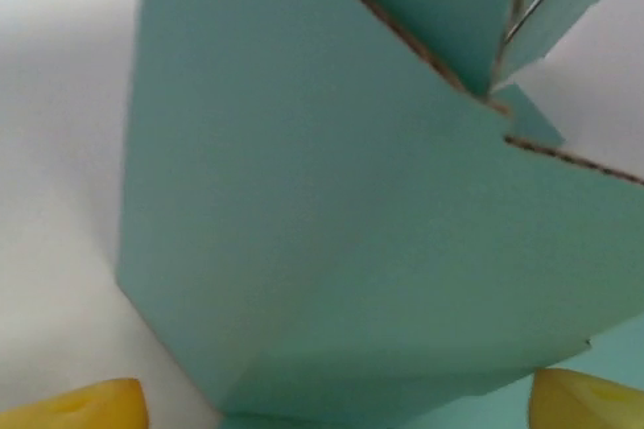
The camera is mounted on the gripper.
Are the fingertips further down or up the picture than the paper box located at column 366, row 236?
down
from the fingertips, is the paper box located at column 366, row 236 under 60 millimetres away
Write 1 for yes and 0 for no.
1
